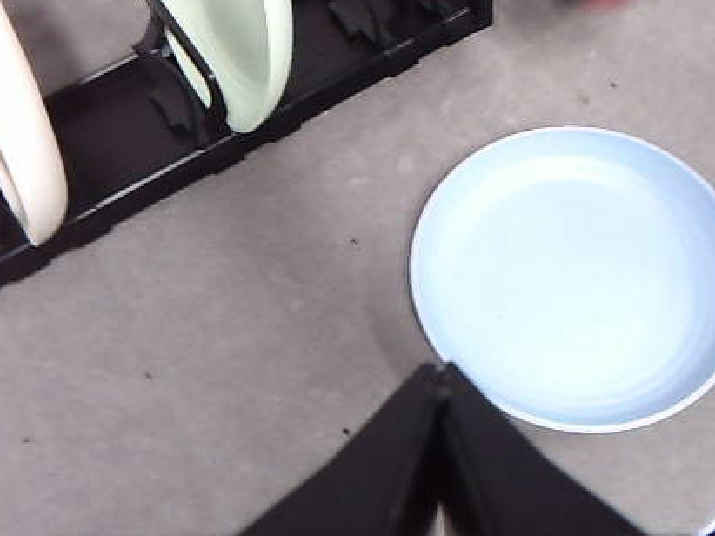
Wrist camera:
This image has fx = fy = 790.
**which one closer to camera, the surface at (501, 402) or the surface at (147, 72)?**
surface at (501, 402)

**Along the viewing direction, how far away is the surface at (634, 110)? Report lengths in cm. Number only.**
52.6

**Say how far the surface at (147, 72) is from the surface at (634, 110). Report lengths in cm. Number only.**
34.2

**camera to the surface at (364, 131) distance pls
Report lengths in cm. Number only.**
54.7

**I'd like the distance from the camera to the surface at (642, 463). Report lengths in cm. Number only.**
42.6

